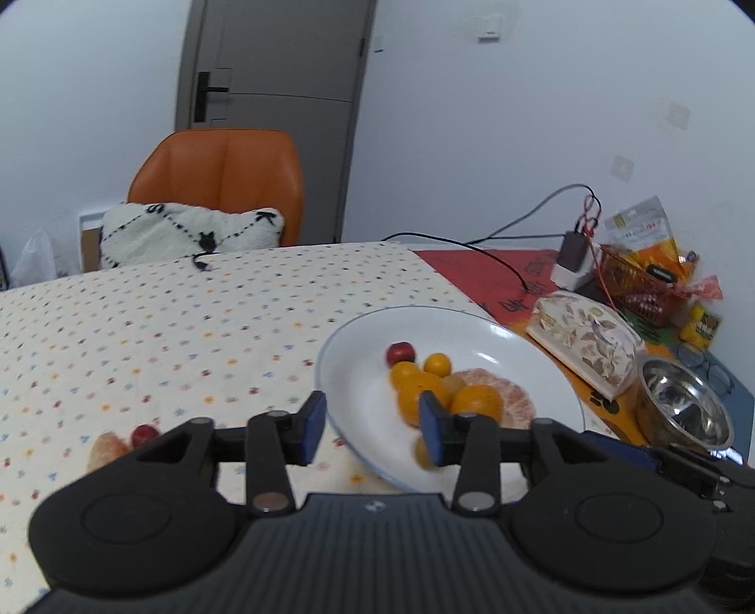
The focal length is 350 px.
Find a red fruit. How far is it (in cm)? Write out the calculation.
Position in the image: (399, 353)
Edge pixels: (385, 356), (414, 350)
Size in the image = sqrt((414 - 385)^2 + (356 - 350)^2) = 30 px
Real size ≈ 2.4 cm
Distance = focal length * real size / size in the image = 350 * 2.4 / 30 = 28.0 cm
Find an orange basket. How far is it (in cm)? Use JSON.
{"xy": [630, 286], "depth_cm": 53.2}
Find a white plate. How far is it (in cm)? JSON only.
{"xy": [349, 371], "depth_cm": 26.2}
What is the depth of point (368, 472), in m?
0.211
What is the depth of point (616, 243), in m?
0.592
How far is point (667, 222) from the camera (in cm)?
48.9
